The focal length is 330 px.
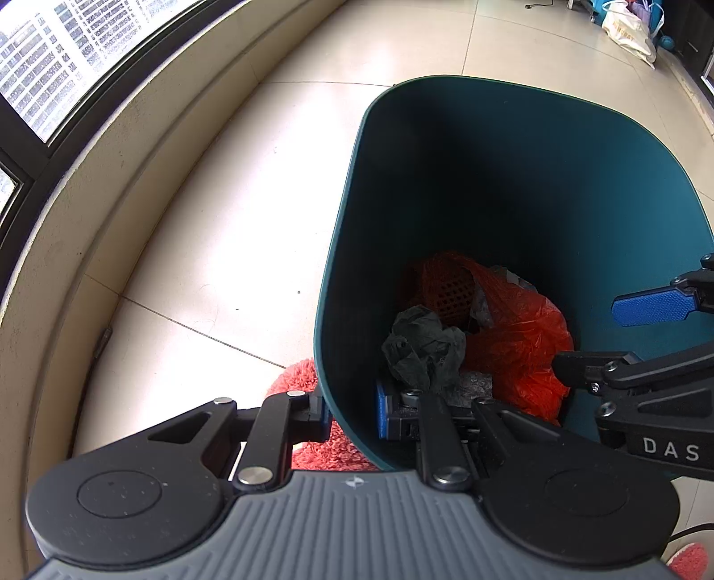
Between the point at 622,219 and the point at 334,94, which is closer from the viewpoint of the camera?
the point at 622,219

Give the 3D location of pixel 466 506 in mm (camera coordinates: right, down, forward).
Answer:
(21, 39, 54)

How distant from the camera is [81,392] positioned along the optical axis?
436 mm

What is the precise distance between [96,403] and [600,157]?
0.746 m

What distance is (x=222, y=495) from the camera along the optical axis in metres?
0.056

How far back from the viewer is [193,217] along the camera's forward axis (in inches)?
21.24

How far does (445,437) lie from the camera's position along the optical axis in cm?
8.0

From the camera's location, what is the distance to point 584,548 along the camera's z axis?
0.035 metres

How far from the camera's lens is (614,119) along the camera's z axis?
0.511 ft

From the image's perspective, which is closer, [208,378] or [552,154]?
[552,154]

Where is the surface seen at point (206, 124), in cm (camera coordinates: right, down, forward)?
(-31.3, -38.2, 58.4)

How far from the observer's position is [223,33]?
1.647ft

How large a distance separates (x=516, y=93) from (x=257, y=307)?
404mm

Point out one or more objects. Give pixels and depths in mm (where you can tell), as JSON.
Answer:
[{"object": "pale tiled floor", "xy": [214, 214], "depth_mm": 532}, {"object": "curved window sill", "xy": [111, 147]}, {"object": "fluffy red mat", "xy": [321, 446]}]

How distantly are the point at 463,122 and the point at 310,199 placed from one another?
1.108 feet

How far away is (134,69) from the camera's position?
39.2 cm

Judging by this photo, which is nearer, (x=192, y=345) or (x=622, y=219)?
(x=622, y=219)

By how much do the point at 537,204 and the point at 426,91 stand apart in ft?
0.514
